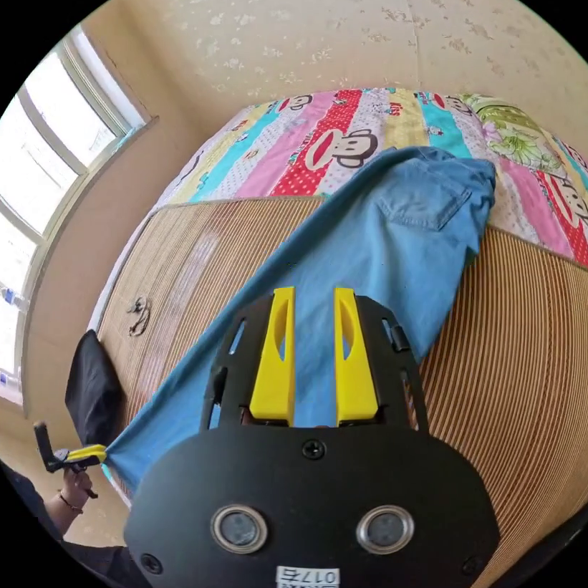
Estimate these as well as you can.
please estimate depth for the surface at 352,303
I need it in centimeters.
Approximately 10.3 centimeters.
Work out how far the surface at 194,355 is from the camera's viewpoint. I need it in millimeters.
The surface at 194,355 sits about 290 millimeters away.
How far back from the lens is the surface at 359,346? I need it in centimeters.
8.0 centimeters from the camera.
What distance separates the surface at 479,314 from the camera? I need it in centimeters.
18.7 centimeters or so.
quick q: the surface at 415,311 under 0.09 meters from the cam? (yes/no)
No
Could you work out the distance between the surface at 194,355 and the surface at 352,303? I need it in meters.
Roughly 0.282 meters.
